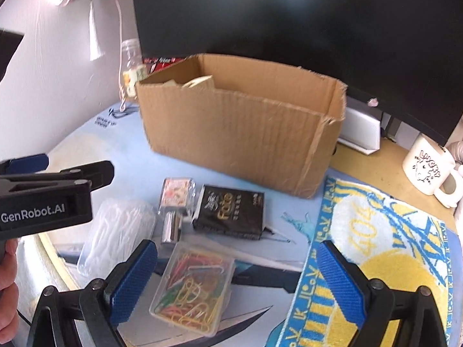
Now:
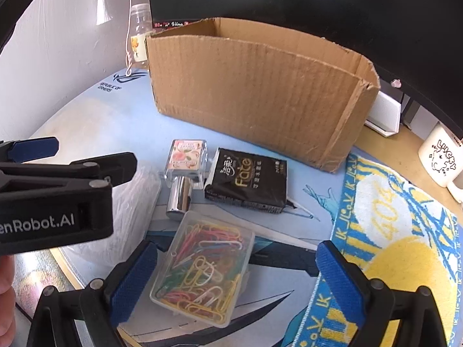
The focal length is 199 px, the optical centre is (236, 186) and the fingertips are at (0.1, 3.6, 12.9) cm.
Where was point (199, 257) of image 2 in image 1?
[188, 279]
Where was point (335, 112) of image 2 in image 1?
[303, 147]
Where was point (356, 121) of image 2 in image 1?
[324, 153]
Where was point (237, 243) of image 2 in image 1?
[220, 267]
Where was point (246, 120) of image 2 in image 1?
[227, 157]
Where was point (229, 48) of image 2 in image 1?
[205, 96]
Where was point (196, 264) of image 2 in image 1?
[186, 285]
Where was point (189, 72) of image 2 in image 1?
[175, 116]
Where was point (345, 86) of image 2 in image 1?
[309, 124]
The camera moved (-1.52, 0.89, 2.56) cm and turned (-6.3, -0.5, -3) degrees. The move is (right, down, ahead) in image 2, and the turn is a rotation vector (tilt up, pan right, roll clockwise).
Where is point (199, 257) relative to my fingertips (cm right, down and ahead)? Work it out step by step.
Match in image 1: (188, 279)
Lens distortion: too large to triangulate
Estimated depth ≈ 11.9 cm
Right of the camera ≈ -2.3 cm
Down from the camera ≈ 4.5 cm
Offset = (right, down, depth) - fingertips = (-2.3, 4.5, 11.9) - (0.1, 3.6, 12.9) = (-2.4, 0.9, -1.0) cm
Would the fingertips close on that exact spot? maybe
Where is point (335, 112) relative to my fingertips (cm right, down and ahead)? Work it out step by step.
Match in image 1: (303, 147)
Lens distortion: too large to triangulate
Estimated depth ≈ 13.0 cm
Right of the camera ≈ 7.6 cm
Down from the camera ≈ -5.6 cm
Offset = (right, down, depth) - fingertips = (7.6, -5.6, 13.0) - (0.1, 3.6, 12.9) = (7.5, -9.2, 0.1) cm
Would the fingertips close on that exact spot? no
